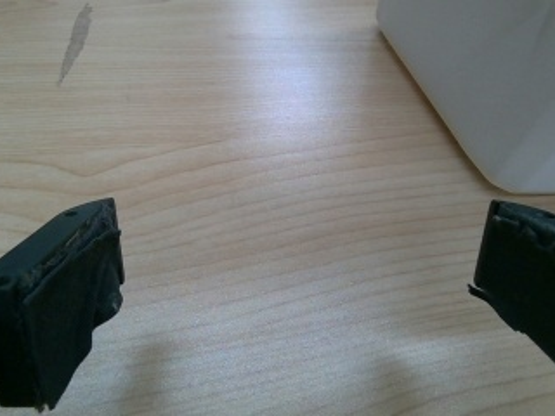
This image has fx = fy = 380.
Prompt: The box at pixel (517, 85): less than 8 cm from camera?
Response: no

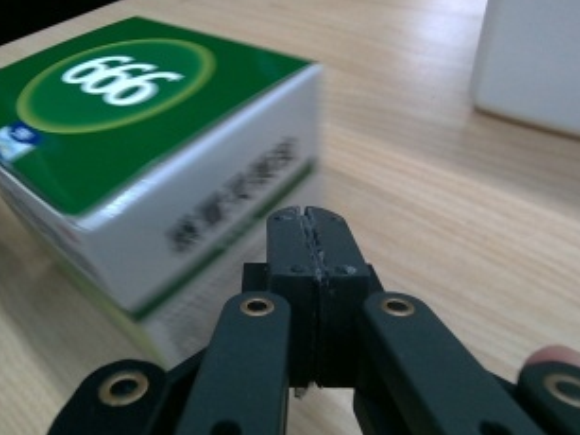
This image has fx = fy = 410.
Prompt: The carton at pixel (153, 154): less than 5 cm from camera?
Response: no

